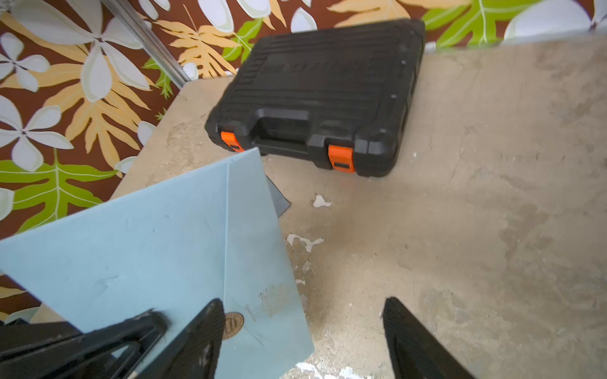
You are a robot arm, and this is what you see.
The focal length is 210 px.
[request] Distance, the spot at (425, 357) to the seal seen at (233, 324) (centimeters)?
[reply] 12.5
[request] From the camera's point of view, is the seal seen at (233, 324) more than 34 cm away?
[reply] no
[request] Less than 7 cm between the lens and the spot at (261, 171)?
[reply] no
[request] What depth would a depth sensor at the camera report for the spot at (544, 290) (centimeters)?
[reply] 22.4
